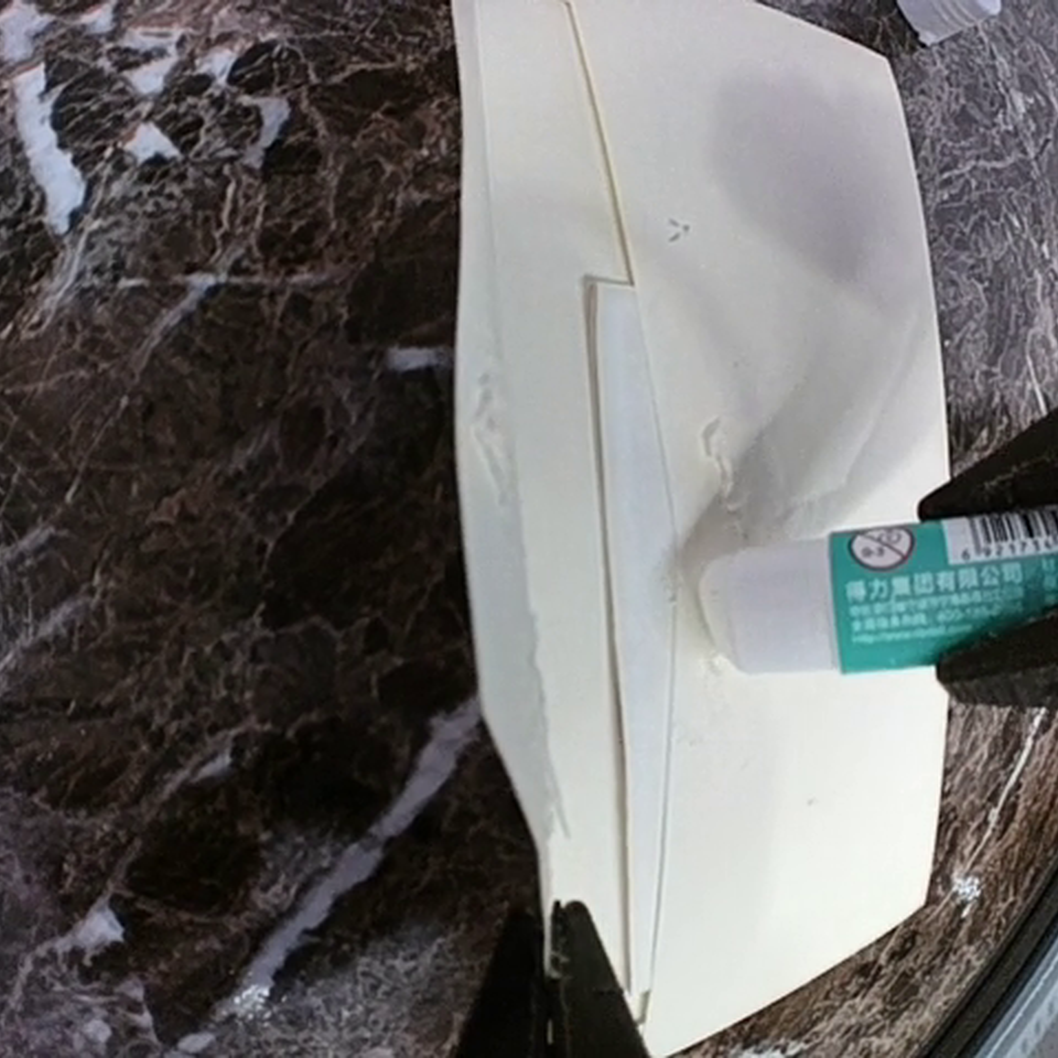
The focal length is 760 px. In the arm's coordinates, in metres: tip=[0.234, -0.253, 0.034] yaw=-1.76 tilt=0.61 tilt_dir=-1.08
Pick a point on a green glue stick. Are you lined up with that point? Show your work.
Green glue stick: at (867, 600)
Where the gripper would land if lowered straight down: (483, 869)
Error right in the image ≈ 0.047 m
Error up in the image ≈ 0.043 m
Image right, in the arm's axes = (cos(yaw), sin(yaw)) = (cos(-1.76), sin(-1.76)) = (-0.188, -0.982)
Image up, in the arm's axes = (-sin(yaw), cos(yaw)) = (0.982, -0.188)
Move = error right × image right + error up × image up = 0.047 × (-0.188, -0.982) + 0.043 × (0.982, -0.188) = (0.033, -0.054) m
Target = tip + move = (0.234, -0.253) + (0.033, -0.054) = (0.267, -0.307) m
Distance to move = √(0.033² + (-0.054)²) = 0.063 m
Lined up (within 0.02 m)? 0.063 ≥ 0.02, so no
